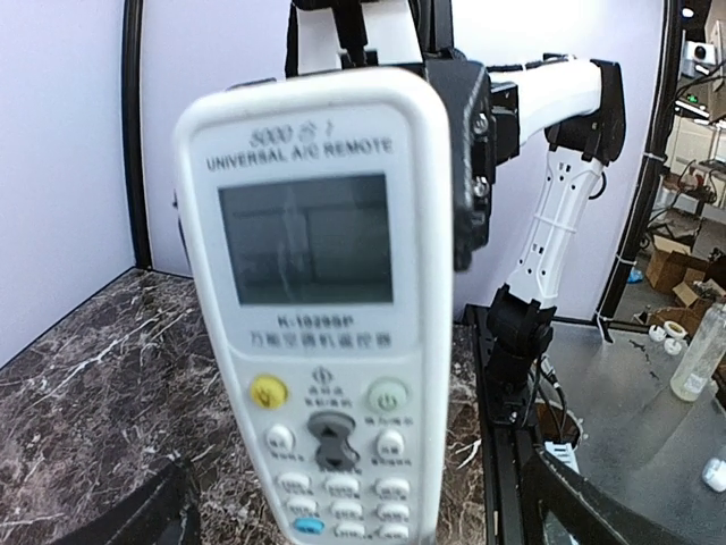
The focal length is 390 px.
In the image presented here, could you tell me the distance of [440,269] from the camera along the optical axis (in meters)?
0.065

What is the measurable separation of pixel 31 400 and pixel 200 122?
1.878 ft

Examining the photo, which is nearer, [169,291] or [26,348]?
[26,348]

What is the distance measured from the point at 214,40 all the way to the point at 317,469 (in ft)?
2.494

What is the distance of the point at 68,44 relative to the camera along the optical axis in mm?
476

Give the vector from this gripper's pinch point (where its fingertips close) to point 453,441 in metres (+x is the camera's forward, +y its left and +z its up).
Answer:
(0.342, -0.119, -0.149)

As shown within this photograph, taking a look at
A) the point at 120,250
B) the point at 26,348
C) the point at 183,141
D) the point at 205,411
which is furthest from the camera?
the point at 120,250

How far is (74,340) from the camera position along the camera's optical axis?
523 millimetres

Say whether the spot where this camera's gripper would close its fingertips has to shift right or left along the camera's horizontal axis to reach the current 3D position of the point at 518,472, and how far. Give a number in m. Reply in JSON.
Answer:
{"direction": "right", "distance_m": 0.041}

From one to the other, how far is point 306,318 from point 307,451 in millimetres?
35

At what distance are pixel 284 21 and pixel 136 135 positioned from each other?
1.304ft

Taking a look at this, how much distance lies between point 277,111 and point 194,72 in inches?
29.69

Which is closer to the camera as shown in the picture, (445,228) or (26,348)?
(445,228)

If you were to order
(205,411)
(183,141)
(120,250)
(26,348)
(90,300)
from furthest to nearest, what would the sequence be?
(120,250), (90,300), (26,348), (205,411), (183,141)

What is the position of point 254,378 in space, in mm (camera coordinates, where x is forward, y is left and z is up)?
(78, 21, -22)

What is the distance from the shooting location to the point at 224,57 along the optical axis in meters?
0.625

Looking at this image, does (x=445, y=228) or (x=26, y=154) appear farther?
(x=26, y=154)

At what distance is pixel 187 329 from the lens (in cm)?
59.3

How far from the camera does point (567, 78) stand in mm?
296

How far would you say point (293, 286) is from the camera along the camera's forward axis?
0.069m

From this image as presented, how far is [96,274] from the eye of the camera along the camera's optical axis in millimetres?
688

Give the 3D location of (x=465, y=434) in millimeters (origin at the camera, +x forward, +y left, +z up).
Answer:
(444, -140, -199)

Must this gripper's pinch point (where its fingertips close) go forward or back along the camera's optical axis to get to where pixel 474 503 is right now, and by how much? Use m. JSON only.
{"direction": "forward", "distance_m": 0.261}

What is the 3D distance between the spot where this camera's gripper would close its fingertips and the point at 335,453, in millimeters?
20

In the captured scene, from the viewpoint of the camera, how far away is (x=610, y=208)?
59.0 centimetres

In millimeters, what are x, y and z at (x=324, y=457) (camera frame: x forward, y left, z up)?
(81, 6, -41)

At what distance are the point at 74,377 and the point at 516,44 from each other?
856 mm
